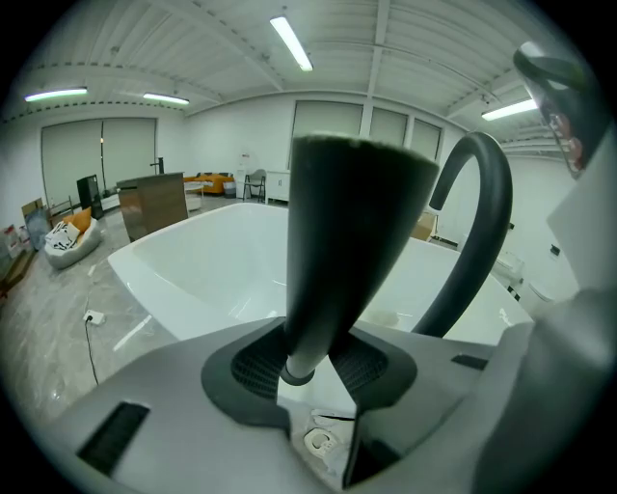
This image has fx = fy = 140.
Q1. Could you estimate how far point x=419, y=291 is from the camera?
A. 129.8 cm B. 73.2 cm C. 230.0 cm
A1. B

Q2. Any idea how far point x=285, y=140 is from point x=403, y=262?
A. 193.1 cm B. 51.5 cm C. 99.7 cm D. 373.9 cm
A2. D

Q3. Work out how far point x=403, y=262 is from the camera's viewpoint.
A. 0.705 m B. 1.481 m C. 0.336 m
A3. A

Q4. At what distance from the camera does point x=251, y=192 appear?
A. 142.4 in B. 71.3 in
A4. A

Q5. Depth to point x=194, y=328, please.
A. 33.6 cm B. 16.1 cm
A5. B

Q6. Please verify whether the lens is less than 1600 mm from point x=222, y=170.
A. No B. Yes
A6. A

